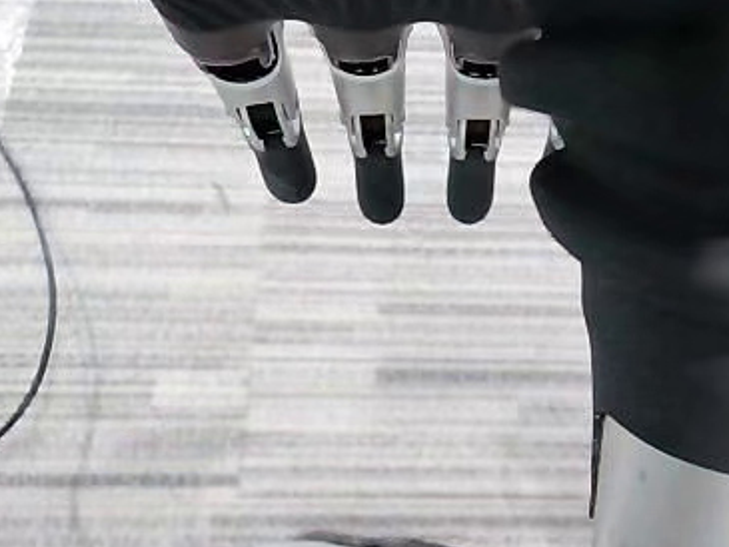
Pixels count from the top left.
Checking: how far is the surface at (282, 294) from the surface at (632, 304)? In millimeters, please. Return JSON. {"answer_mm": 540}
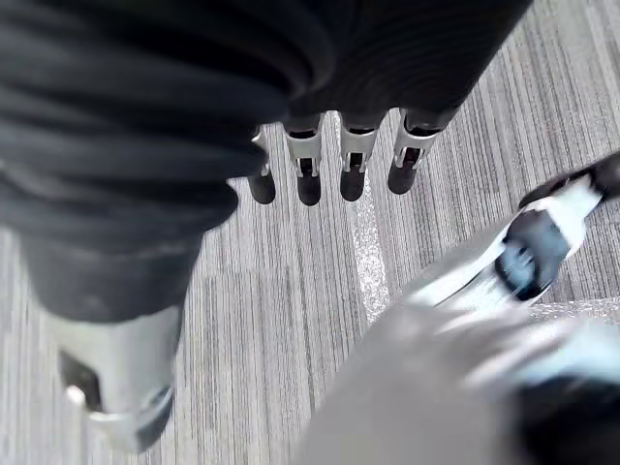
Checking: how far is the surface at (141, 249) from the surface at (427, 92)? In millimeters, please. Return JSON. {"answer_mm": 80}
